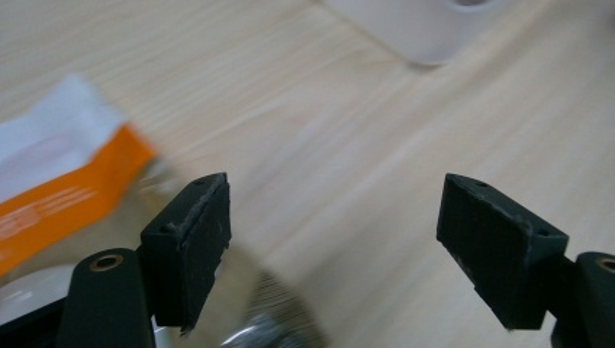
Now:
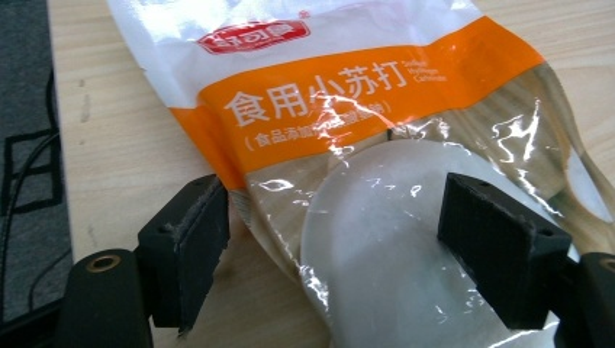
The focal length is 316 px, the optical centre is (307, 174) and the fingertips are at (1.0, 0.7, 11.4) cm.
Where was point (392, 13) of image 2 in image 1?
[55, 145]
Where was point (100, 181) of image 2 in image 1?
out of view
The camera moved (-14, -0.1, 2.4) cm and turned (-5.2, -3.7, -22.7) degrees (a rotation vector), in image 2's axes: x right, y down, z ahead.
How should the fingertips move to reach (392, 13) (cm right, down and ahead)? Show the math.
Same point in image 1: (55, 145)
Lens distortion: small
Corrected for the turn = (55, 145) rotated by (5.2, 3.7, 22.7) degrees = (115, 29)
Disparity in x = 115 - 392 = -277 px
Pixels from centre = 115 - 307 = -192 px
Depth = (focal length * move right - pixels from centre * move ahead) / disparity = (316 * (-14) - (-192) * 2.4) / (-277) = (-4424 - (-460.8)) / (-277) = -3963.2 / (-277) = 14.3 cm
Right of the camera = (x - centre x) * depth / focal length = (392 - 307) * 14.3 / 316 = 3.8 cm
Down from the camera = (y - centre y) * depth / focal length = (13 - 174) * 14.3 / 316 = -7.3 cm
From the fingertips = (right, down, depth) - fingertips = (3.8, -7.3, 14.3) - (1.0, 0.7, 11.4) = (2.8, -8.0, 2.9) cm
Between the fingers? no
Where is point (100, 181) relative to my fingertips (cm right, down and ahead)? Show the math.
Same point in image 1: out of view, so can't triangulate
Estimated depth: about 12.1 cm
Right of the camera = (x - centre x) * depth / focal length = (100 - 307) * 12.1 / 316 = -7.9 cm
Down from the camera = (y - centre y) * depth / focal length = (181 - 174) * 12.1 / 316 = 0.3 cm
From the fingertips = (right, down, depth) - fingertips = (-7.9, 0.3, 12.1) - (1.0, 0.7, 11.4) = (-8.9, -0.4, 0.7) cm
Between the fingers? no
